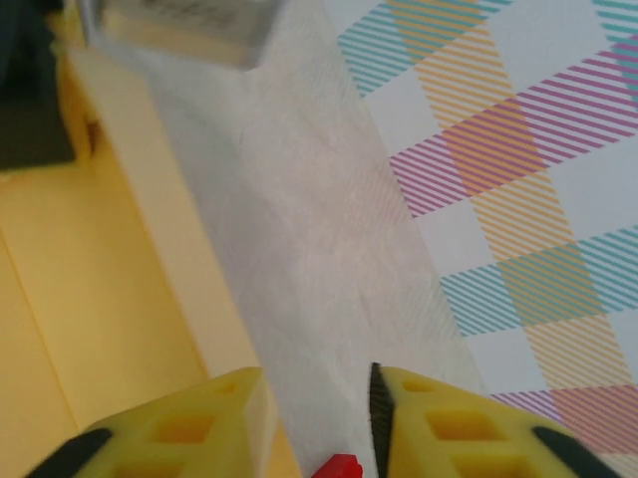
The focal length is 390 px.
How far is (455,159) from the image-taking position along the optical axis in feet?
1.57

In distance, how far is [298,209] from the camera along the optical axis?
1.158ft

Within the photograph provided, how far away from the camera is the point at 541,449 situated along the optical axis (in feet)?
0.19

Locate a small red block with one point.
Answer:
(342,466)

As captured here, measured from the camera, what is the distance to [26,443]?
16.1 cm

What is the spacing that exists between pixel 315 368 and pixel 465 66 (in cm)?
37.2

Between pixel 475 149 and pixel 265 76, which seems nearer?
pixel 265 76

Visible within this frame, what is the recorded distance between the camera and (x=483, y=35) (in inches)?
16.83

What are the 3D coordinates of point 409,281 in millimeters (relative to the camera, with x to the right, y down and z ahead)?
(113, 49, 465)

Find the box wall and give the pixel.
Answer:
[150,219]

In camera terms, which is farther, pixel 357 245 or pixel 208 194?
pixel 357 245

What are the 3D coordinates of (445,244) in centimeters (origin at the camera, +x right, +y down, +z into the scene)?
(17.1, 0.5, 51.2)

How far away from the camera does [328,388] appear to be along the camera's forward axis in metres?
0.31

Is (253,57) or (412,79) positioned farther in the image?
(412,79)

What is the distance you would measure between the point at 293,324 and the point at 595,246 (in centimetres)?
34.7

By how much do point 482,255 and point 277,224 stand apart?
0.961 feet

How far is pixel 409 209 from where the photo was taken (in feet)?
1.72

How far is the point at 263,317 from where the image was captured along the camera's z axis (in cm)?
28.6

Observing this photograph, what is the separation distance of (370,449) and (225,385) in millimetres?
295
